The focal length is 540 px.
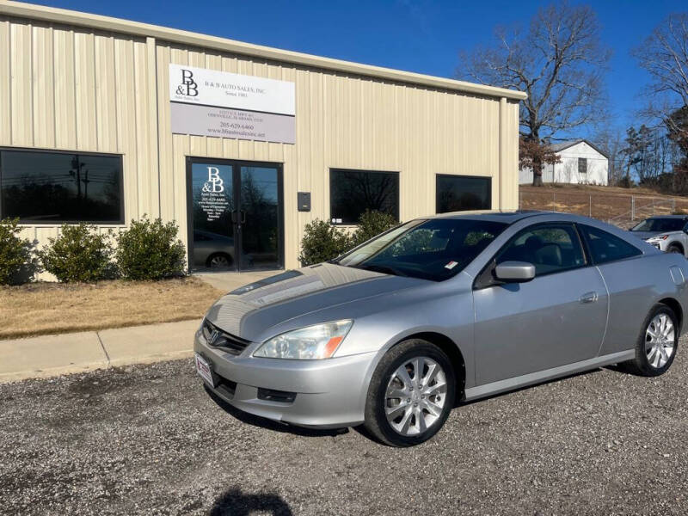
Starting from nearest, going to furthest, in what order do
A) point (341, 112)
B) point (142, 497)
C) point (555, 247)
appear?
point (142, 497)
point (555, 247)
point (341, 112)

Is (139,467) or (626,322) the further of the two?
(626,322)

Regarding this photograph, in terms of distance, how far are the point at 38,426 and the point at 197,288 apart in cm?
564

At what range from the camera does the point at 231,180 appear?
37.1 ft

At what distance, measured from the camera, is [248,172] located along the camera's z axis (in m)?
11.5

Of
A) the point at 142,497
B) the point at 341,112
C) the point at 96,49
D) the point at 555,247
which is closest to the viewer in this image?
the point at 142,497

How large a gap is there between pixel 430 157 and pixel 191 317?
27.7 feet

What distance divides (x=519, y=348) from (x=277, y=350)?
70.7 inches

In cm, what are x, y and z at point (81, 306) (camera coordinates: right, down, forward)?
(-382, 71, 792)

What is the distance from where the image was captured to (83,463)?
3406mm

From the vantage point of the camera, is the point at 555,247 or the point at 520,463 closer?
the point at 520,463

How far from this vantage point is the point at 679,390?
4.71 m

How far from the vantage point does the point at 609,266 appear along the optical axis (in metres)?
4.64

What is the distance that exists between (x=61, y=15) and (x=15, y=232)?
153 inches

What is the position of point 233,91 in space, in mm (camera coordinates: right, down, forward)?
(-2281, -3435, 11242)

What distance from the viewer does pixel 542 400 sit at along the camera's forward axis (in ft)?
14.6

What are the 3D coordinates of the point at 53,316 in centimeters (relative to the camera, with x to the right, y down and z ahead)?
(-386, 78, 725)

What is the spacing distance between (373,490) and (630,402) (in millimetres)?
2534

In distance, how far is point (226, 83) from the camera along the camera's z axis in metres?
11.2

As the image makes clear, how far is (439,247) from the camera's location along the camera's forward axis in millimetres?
4562

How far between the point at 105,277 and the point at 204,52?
485 centimetres

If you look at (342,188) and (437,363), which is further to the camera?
(342,188)

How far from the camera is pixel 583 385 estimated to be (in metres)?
4.81
